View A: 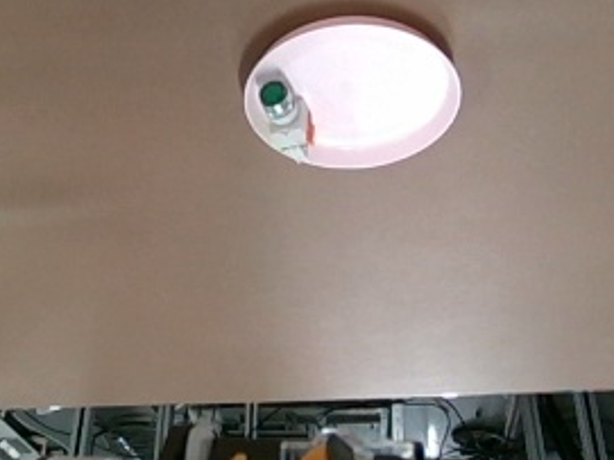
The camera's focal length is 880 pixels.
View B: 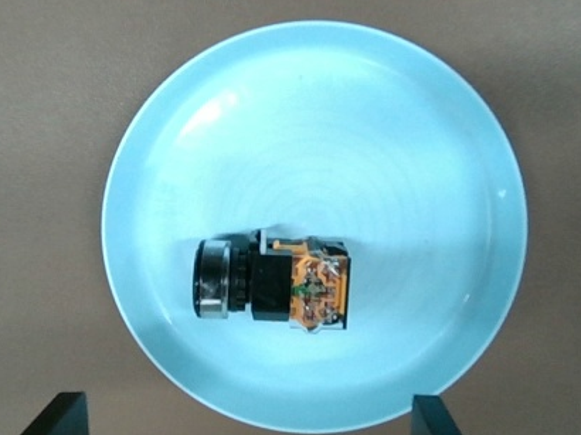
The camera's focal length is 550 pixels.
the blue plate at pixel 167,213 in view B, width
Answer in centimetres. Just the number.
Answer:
18.7
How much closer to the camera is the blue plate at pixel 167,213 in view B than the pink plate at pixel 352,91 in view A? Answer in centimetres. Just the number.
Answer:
49.9
